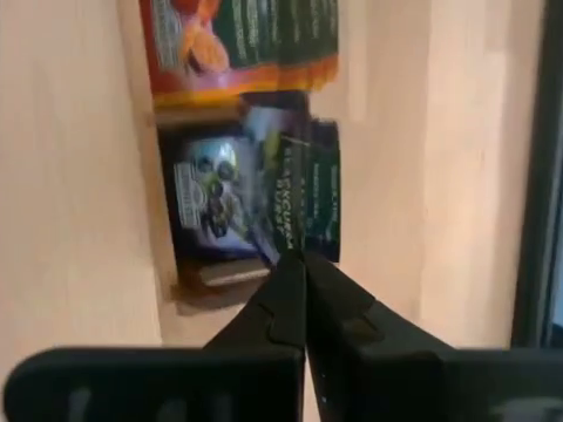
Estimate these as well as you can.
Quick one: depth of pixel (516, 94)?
0.294 metres
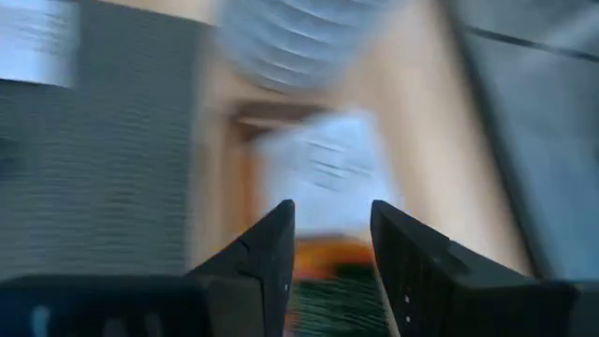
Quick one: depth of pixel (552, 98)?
1.921 metres
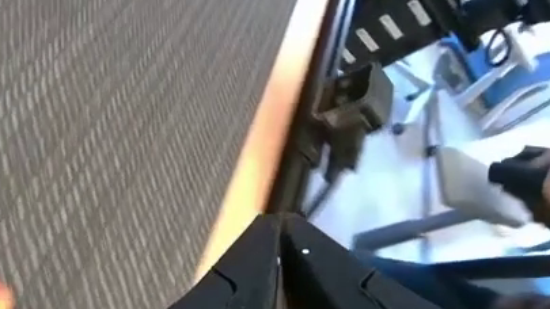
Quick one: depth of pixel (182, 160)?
0.234 metres
